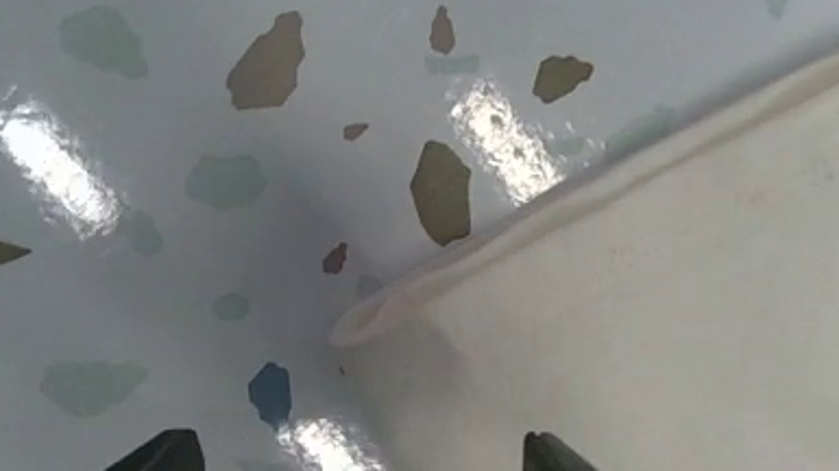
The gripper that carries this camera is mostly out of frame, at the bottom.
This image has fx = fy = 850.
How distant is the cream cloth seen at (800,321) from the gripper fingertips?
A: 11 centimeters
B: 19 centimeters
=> A
